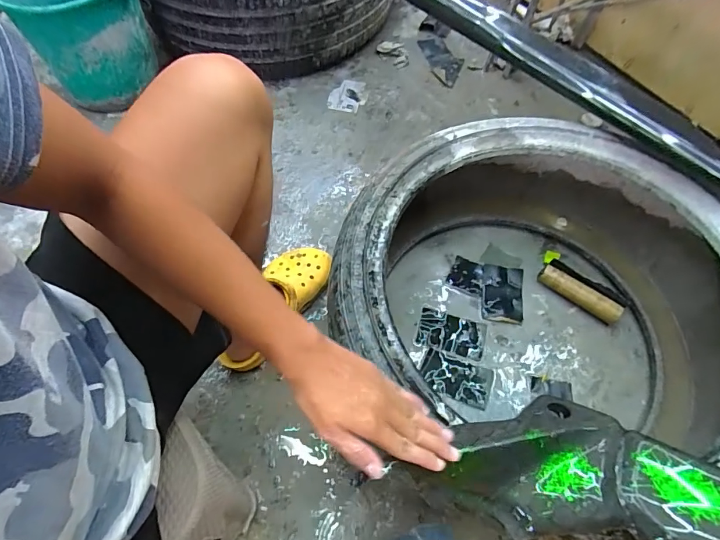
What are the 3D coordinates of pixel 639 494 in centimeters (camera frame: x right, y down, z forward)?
(26.7, 21.6, 42.0)

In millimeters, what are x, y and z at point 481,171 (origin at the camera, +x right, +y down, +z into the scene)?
(224, -185, 795)

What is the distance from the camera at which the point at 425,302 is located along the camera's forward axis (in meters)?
0.779

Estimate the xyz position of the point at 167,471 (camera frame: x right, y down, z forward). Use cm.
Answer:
(-22.5, 23.5, 46.9)

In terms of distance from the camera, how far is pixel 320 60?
1.014m

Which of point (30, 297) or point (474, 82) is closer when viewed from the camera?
point (30, 297)

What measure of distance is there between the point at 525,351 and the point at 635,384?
17.7 centimetres

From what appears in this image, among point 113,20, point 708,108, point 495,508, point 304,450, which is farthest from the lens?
point 708,108

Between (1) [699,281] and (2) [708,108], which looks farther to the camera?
(2) [708,108]

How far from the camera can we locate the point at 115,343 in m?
0.363

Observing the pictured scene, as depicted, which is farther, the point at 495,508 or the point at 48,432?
the point at 495,508

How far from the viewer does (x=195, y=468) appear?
468mm

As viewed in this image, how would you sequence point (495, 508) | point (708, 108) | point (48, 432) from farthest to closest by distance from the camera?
point (708, 108) → point (495, 508) → point (48, 432)

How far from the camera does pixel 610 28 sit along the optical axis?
104.5 centimetres

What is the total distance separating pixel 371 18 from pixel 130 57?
574 millimetres

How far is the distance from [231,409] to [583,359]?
1.964 ft

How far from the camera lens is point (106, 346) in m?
0.356

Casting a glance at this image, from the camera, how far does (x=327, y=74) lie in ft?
3.425

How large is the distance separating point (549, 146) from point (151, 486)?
0.688 meters

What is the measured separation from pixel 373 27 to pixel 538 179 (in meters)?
0.608

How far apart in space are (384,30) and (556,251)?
781mm

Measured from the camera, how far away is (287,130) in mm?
963

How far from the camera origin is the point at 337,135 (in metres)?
0.957
